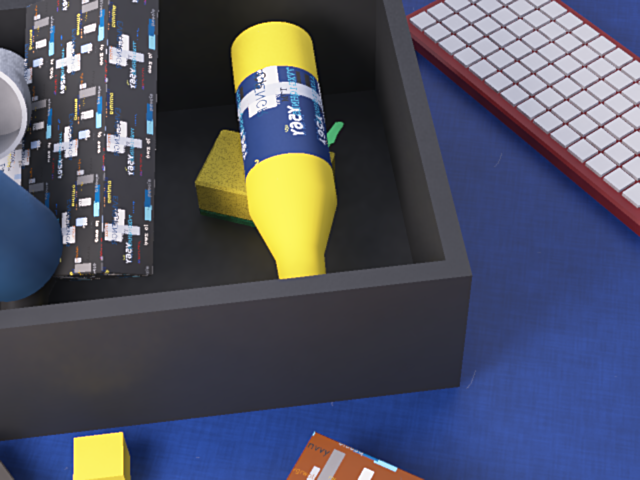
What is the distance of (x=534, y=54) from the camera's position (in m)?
0.964

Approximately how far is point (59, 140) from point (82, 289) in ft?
0.414

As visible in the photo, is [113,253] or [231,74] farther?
[231,74]

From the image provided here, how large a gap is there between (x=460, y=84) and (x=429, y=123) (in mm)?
200

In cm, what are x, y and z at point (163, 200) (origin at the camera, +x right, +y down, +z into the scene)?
(-11.8, -3.0, 89.3)

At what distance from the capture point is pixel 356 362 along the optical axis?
747 mm

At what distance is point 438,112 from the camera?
94.9 cm

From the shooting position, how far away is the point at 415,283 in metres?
0.691

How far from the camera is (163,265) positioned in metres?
0.853

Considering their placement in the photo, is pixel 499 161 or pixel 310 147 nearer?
pixel 310 147

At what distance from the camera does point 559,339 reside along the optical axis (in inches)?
31.74

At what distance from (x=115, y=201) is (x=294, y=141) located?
13.2 cm

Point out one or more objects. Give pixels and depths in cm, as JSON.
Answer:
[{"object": "box", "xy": [94, 131], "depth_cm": 73.7}]

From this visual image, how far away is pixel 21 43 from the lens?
88.4 centimetres

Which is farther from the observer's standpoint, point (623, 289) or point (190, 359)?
point (623, 289)

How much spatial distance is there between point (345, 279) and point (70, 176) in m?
0.193

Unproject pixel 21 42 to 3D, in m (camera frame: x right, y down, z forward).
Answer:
(-0.222, -0.147, 0.884)

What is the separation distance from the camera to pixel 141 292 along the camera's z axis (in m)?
0.838
